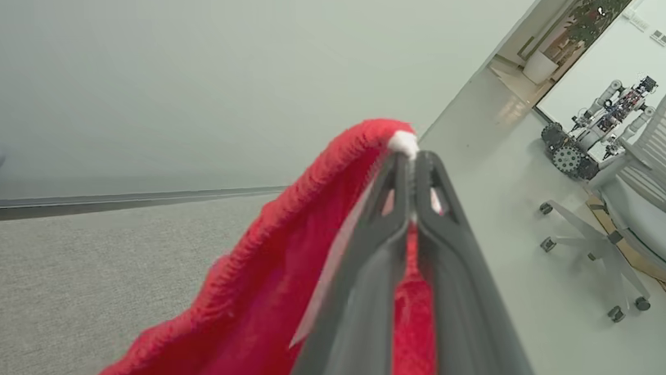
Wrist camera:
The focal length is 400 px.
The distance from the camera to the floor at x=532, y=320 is 123.6 centimetres.
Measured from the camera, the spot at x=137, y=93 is 62.7 centimetres away.
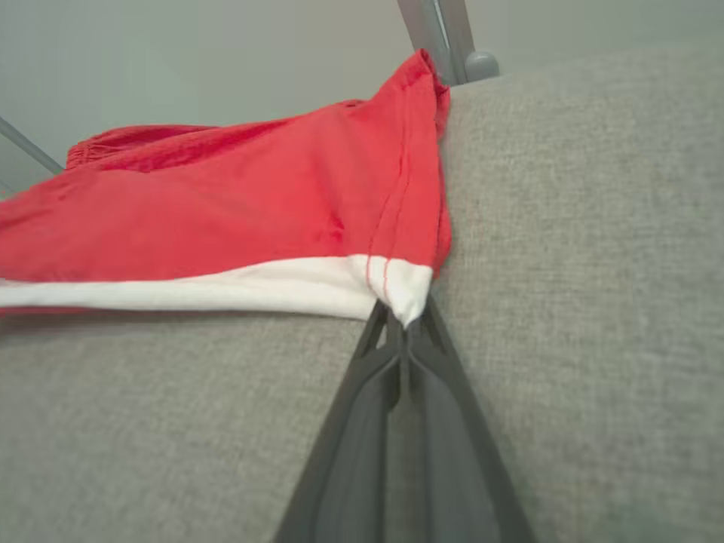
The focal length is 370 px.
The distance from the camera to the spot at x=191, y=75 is 56.4 centimetres.
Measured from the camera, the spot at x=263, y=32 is 47.6 centimetres away.
